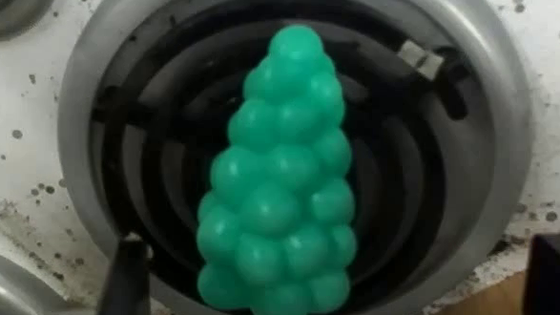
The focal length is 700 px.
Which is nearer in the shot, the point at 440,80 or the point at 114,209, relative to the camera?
the point at 440,80

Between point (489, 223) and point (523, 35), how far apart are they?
2.07 inches

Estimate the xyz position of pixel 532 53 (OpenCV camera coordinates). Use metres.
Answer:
(0.067, -0.028, 0.196)

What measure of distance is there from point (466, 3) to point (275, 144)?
63mm

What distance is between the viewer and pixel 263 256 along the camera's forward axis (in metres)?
0.164

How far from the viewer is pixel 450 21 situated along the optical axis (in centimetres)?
18.2

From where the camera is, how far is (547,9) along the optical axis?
0.190 meters

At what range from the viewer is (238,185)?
16.5 centimetres

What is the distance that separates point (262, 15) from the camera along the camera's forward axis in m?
0.182

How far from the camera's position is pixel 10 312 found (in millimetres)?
230

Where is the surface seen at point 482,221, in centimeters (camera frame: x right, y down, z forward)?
(5.7, 1.8, 20.4)

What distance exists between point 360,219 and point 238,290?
4.6cm

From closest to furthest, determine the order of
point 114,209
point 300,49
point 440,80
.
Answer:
point 300,49, point 440,80, point 114,209

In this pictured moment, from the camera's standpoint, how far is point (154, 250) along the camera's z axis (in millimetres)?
215

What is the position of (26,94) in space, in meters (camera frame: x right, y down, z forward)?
(-0.077, -0.019, 0.208)

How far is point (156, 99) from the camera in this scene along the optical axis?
0.634 ft

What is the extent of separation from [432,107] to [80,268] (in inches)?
5.08

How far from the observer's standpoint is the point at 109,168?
0.668ft

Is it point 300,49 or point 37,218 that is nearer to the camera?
point 300,49

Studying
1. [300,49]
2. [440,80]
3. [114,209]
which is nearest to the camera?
[300,49]

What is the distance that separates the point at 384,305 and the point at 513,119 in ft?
0.219

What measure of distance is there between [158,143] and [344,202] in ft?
0.195

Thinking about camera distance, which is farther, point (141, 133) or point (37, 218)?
point (37, 218)
